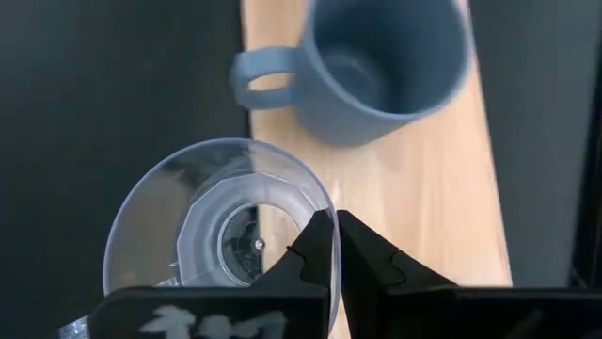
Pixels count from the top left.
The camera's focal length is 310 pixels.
please estimate depth for the spot at 419,67 Answer: About 176 millimetres
The spot at 93,117 is how far from the camera? Answer: About 235 millimetres
At what distance from the camera does the spot at 7,194 appear? Answer: About 219 millimetres
Work out how far the spot at 521,197 is from the camera's viewpoint. Answer: About 310 millimetres
depth from camera for the spot at 50,96 Answer: About 229 millimetres
